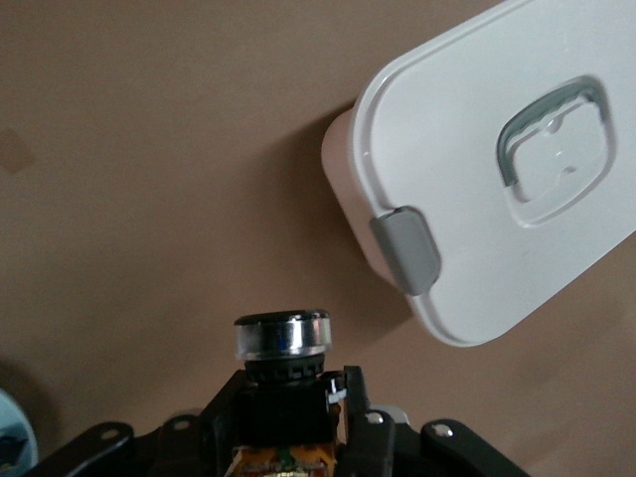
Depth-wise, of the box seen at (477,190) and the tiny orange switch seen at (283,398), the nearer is the tiny orange switch.
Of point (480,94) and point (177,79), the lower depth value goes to point (480,94).
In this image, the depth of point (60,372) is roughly 344mm.
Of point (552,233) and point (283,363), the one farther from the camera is point (552,233).
